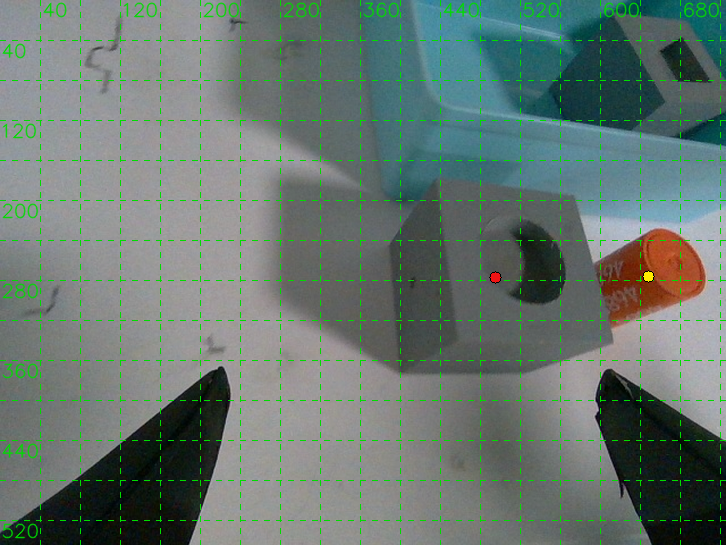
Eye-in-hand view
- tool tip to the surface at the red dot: 0.143 m
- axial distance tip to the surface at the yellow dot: 0.152 m
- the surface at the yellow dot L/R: Right
